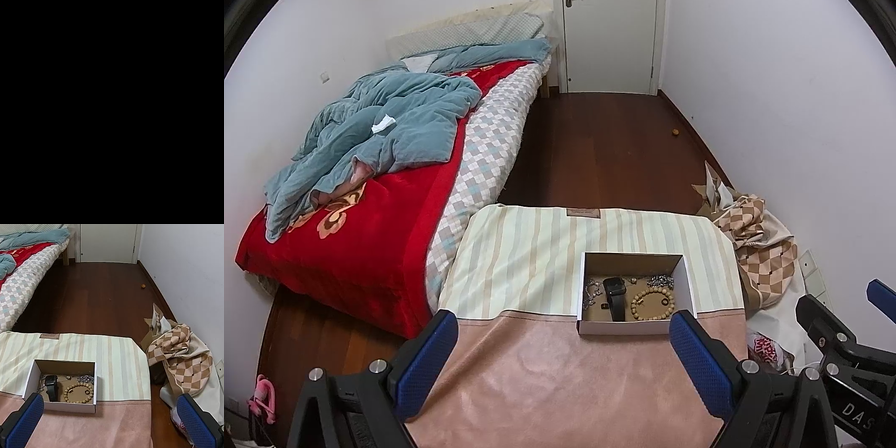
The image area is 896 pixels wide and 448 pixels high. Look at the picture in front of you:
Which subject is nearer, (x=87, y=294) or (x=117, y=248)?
(x=87, y=294)

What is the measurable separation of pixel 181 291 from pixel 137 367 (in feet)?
3.132

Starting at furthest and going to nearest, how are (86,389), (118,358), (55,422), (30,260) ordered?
(30,260) → (118,358) → (86,389) → (55,422)

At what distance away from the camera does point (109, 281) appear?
5.997 feet

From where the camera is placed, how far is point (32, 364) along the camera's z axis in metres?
0.390

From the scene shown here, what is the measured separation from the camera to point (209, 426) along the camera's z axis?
0.067m

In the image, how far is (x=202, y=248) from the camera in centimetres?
81.5

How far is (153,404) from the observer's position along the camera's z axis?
84.7 centimetres

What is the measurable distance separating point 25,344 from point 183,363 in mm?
774

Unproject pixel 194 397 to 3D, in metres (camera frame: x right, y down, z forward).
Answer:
(0.435, 0.313, 0.711)

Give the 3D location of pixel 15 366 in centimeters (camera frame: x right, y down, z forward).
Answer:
(-31.4, 9.5, 44.6)

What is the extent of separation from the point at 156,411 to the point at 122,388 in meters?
0.519

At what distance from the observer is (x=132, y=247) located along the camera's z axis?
6.963 ft

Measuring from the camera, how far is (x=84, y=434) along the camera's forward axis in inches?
13.39

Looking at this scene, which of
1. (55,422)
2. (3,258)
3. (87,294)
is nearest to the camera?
(55,422)

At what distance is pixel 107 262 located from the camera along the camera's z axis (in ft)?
7.518

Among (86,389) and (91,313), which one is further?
(91,313)

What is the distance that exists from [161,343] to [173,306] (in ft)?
2.183

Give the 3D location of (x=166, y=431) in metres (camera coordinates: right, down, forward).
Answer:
(0.301, 0.516, 0.733)

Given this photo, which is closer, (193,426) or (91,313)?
(193,426)

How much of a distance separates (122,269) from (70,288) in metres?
0.874

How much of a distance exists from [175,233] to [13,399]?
1561 millimetres

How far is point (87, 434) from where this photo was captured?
0.341m
